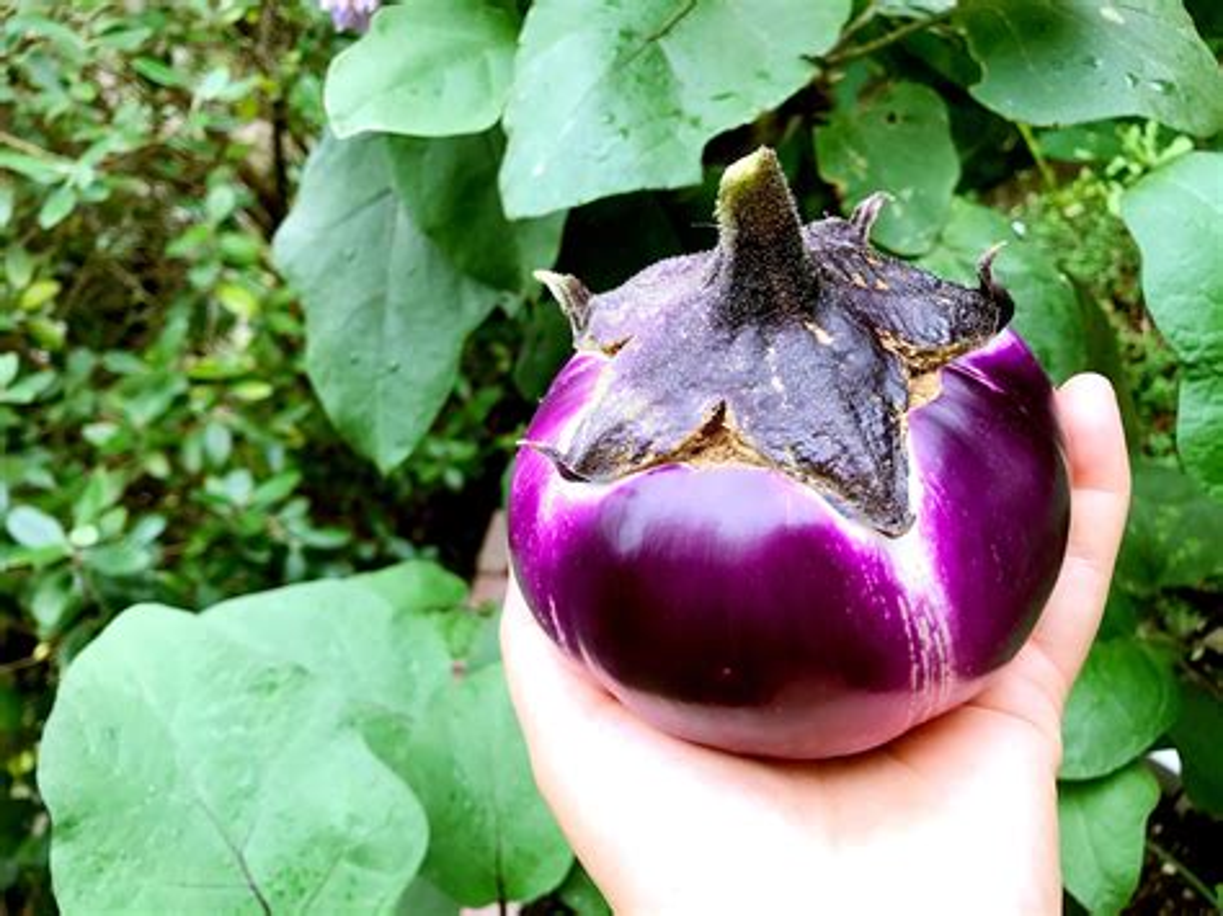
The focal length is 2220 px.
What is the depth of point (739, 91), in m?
0.59
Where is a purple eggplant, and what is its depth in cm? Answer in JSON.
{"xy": [788, 486], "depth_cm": 46.0}
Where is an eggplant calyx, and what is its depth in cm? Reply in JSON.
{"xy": [775, 352], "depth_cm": 47.8}
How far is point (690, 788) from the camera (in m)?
0.51
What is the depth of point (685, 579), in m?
0.46
